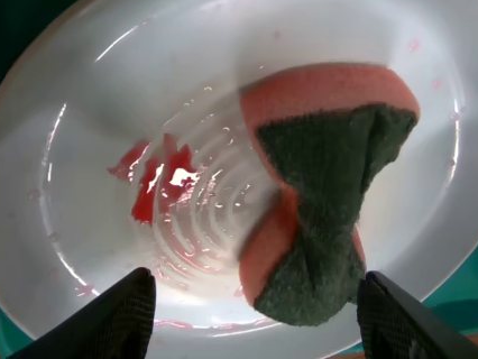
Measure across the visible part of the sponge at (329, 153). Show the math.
Physical size ≈ 9.4 cm
Opposite edges: (327, 319), (331, 63)
Apparent size = √((331 − 327)² + (319 − 63)²) = 256 px
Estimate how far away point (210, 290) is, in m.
0.164
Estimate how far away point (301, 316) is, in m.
0.135
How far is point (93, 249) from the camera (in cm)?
13.6
